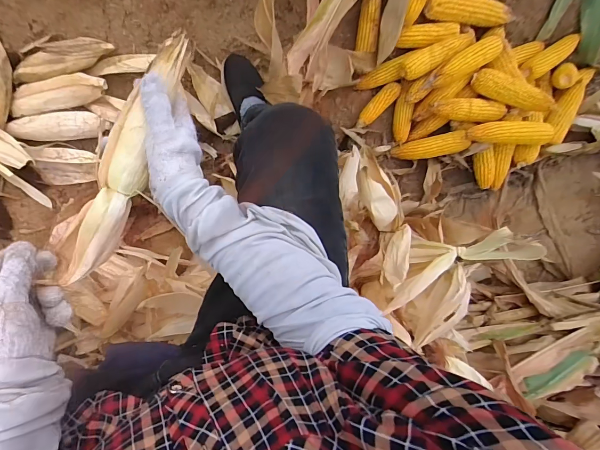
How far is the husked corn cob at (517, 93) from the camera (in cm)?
81.3
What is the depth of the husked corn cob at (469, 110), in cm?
85.6
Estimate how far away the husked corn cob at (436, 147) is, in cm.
90.8
